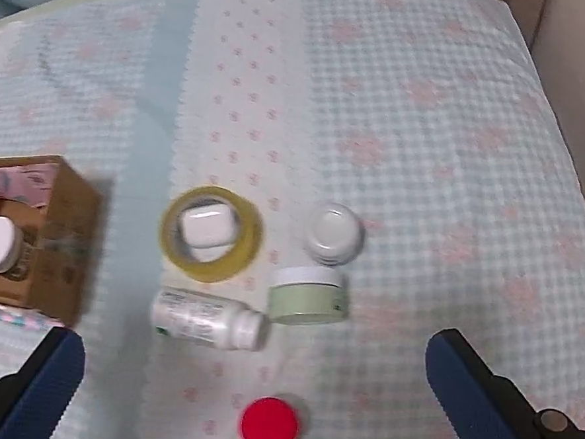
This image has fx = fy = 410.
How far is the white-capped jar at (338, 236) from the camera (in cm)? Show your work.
True size ≈ 5.3 cm
Edge pixels: (307, 230), (362, 241)
Size in the image = √((362 − 307)² + (241 − 230)²) = 56 px
Distance = focal length × true size / size in the image = 410 × 5.3 / 56 = 38.8 cm
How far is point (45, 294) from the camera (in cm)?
35.5
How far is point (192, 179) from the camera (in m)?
0.46
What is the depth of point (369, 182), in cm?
41.6
